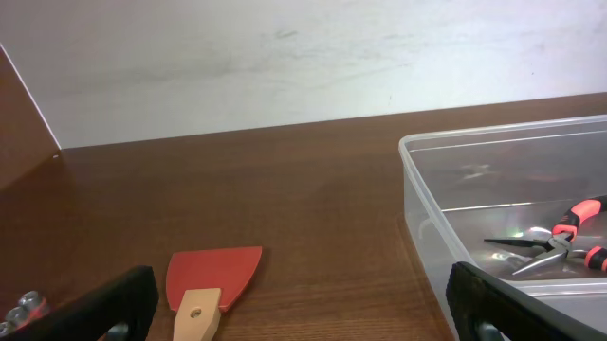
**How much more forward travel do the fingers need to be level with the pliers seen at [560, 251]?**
Roughly 5.7 in

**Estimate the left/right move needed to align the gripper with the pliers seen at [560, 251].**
9.1 in right

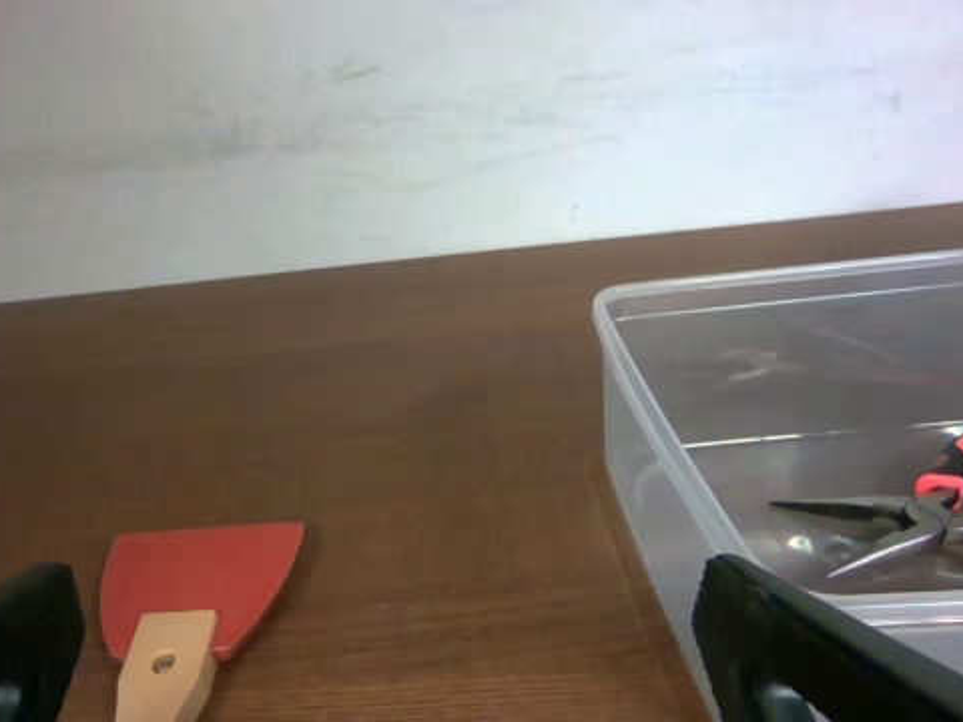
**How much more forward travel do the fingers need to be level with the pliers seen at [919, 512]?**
Roughly 6.1 in

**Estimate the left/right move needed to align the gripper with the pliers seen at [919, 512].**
9.1 in right

